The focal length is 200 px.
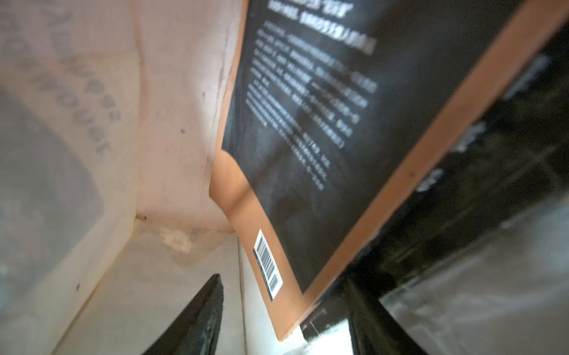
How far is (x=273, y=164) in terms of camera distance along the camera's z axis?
12.2cm

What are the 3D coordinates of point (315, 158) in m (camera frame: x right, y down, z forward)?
(0.016, -0.006, 0.091)

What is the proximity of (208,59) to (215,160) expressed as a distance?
3.40 inches

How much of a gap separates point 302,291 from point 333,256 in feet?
0.118

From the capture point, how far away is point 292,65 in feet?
0.325

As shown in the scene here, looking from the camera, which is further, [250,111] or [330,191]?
[250,111]

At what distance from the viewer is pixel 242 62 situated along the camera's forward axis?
14.2 cm

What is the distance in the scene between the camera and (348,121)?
2.97 inches

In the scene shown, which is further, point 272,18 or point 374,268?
point 272,18

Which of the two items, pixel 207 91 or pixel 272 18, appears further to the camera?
pixel 207 91

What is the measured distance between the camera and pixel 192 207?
23.4 centimetres

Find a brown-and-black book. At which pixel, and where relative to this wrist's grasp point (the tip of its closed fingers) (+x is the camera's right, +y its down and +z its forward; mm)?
(311, 129), offset (13, -70, -2)

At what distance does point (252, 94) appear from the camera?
135mm

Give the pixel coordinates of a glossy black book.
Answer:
(480, 172)

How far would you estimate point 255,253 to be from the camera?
156mm

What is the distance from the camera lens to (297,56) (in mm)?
95

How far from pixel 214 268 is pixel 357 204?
19.2 centimetres

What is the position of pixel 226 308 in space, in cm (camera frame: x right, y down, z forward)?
(-5.3, 12.3, 19.5)
